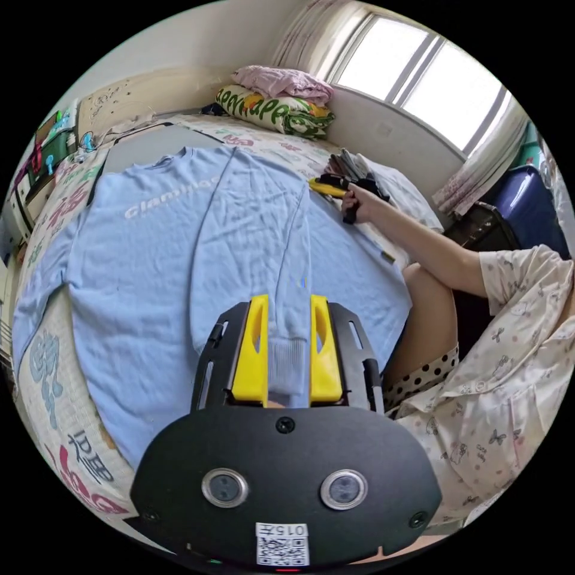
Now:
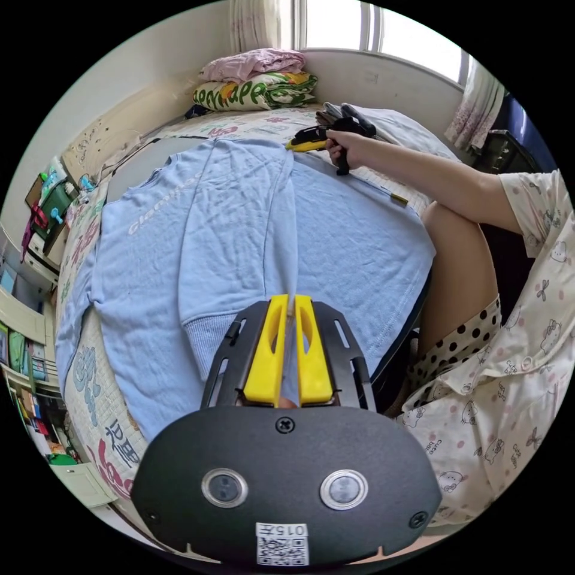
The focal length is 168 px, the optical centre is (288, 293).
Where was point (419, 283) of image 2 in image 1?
[398, 329]
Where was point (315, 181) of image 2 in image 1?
[325, 224]
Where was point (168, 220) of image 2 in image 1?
[177, 218]
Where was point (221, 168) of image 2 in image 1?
[241, 182]
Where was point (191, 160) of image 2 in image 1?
[208, 161]
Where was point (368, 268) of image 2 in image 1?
[363, 313]
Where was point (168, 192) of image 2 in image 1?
[179, 186]
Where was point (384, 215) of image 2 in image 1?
[376, 269]
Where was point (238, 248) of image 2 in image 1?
[254, 273]
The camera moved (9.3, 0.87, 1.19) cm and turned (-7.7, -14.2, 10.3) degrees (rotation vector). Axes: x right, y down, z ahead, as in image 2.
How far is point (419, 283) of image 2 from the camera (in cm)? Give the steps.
Same point in image 1: (398, 329)
Lens distortion: too large to triangulate
Estimated depth ≈ 24.9 cm
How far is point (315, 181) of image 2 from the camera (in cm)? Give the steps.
Same point in image 1: (325, 224)
Lens distortion: too large to triangulate
Estimated depth ≈ 34.4 cm
